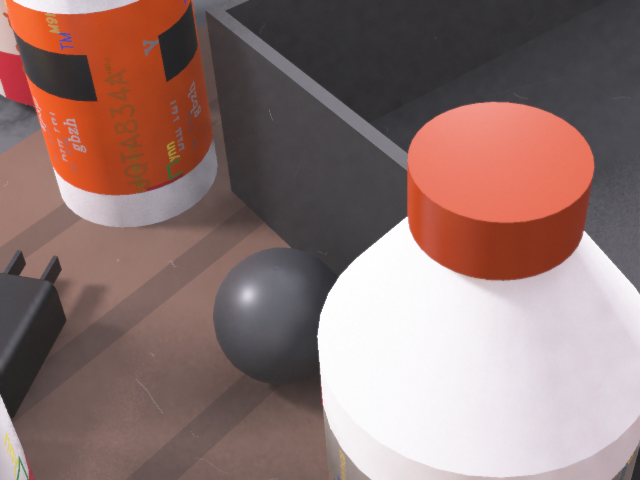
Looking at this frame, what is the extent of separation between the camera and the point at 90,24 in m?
0.324

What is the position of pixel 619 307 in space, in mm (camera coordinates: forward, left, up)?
(196, -53, -12)

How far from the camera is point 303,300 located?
30.4 cm

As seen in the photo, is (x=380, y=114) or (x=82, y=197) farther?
(x=380, y=114)

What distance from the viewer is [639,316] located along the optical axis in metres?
0.203

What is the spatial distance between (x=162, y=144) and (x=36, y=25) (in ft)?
0.187

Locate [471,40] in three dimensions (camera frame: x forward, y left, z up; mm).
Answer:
(420, -58, 76)

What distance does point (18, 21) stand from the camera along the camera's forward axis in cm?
33.3

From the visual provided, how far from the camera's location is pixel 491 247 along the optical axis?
0.173m

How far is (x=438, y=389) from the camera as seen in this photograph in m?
0.187

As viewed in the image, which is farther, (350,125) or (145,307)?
(145,307)

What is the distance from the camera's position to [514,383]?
184 millimetres

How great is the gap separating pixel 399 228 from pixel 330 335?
0.024 m

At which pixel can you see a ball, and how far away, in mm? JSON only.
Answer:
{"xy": [273, 314], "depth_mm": 303}

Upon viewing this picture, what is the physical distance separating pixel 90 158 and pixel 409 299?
0.197 meters

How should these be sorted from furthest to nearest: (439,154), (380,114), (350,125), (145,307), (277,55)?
(380,114), (145,307), (277,55), (350,125), (439,154)

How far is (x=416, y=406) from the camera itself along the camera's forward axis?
18.9 centimetres

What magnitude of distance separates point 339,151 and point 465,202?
0.453ft
